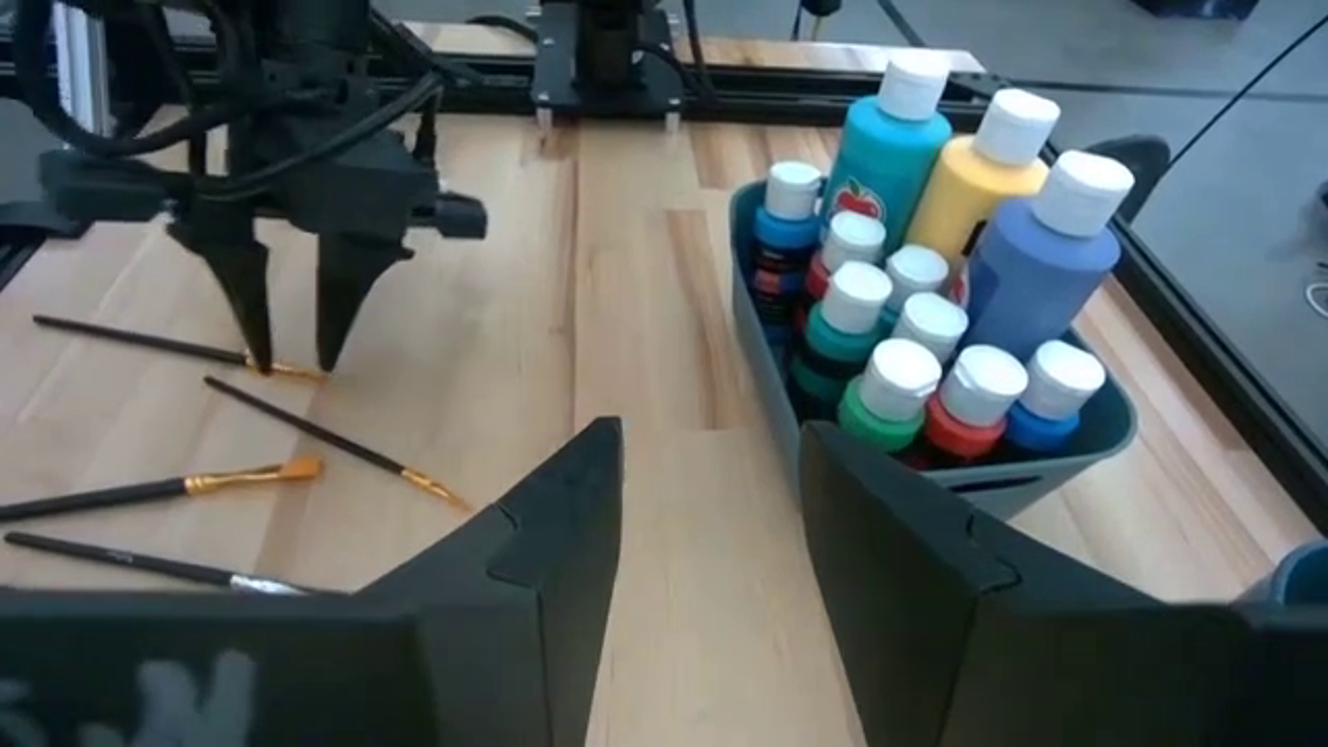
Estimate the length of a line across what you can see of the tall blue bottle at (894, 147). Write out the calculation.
True size: about 4.6 cm
Opposite edges: (844, 124), (933, 165)
Size in the image = sqrt((933 - 844)^2 + (165 - 124)^2) = 98 px
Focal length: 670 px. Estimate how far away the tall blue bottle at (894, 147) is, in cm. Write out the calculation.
Distance from the camera = focal length * true size / size in the image = 670 * 4.6 / 98 = 31.4 cm
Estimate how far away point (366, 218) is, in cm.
28.9
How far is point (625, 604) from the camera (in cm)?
29.5
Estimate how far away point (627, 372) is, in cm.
38.5
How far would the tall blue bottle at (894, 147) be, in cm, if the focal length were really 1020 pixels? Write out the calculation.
Distance from the camera = focal length * true size / size in the image = 1020 * 4.6 / 98 = 47.9 cm
